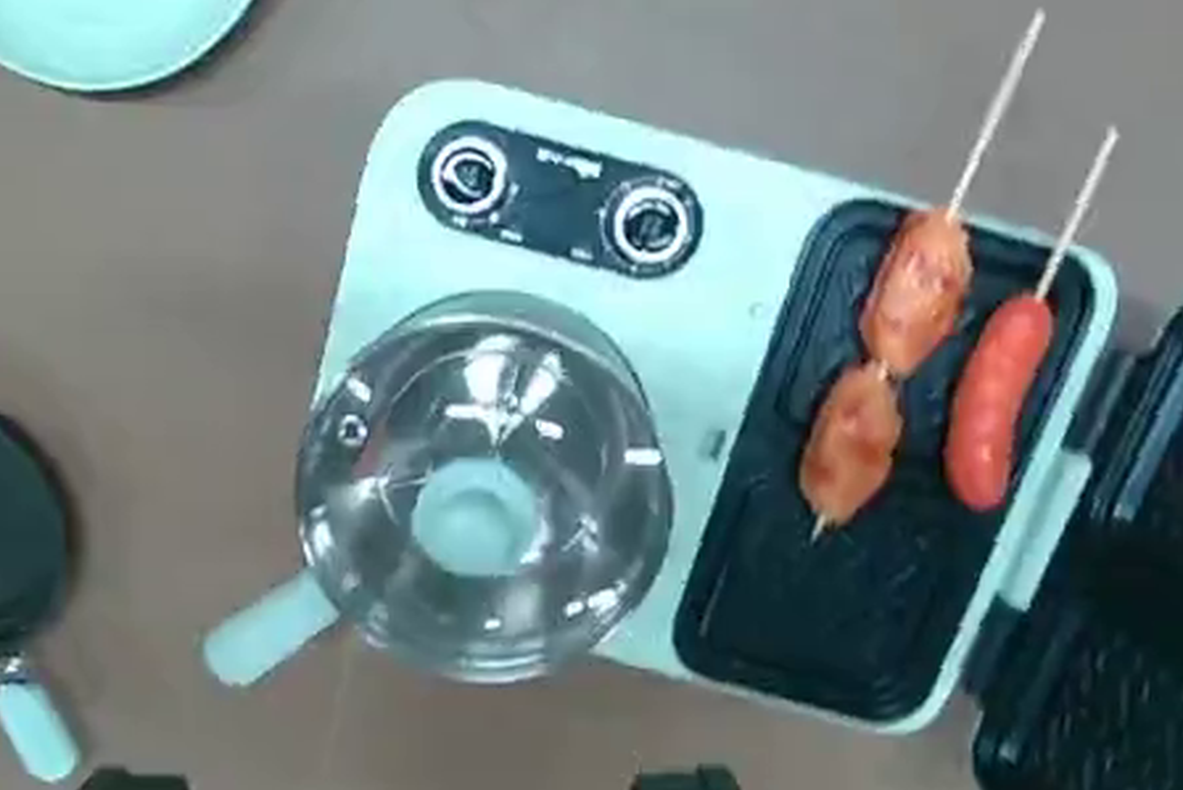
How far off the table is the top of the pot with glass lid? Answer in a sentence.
Measured up from the table, the highest point of the pot with glass lid is at 17.5 centimetres.

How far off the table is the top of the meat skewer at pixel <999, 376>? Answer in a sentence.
The top of the meat skewer at pixel <999, 376> is 7.5 centimetres above the table.

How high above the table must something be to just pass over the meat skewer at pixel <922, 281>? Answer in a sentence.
Measured up from the table, the highest point of the meat skewer at pixel <922, 281> is at 7.8 centimetres.

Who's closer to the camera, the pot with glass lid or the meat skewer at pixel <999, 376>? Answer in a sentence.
Between the pot with glass lid and the meat skewer at pixel <999, 376>, the one closer to the camera is the pot with glass lid.

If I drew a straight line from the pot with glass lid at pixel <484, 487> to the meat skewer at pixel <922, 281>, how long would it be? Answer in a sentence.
The distance of the pot with glass lid at pixel <484, 487> from the meat skewer at pixel <922, 281> is about 22.3 centimetres.

